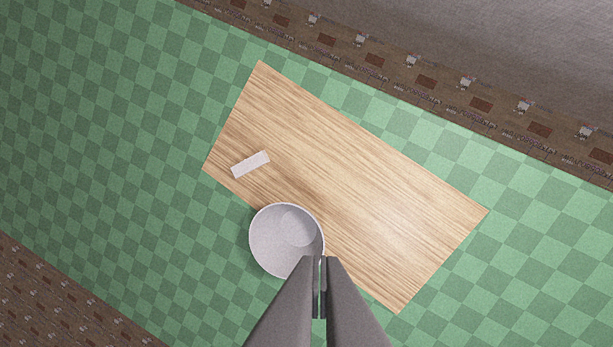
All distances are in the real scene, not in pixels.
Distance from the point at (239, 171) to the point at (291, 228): 14.1 centimeters
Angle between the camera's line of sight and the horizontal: 72°
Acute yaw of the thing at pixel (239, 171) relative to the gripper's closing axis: 28°
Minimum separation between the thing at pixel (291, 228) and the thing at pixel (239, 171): 8.0 centimeters
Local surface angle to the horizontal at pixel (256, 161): 1°
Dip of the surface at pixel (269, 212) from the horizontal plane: 69°
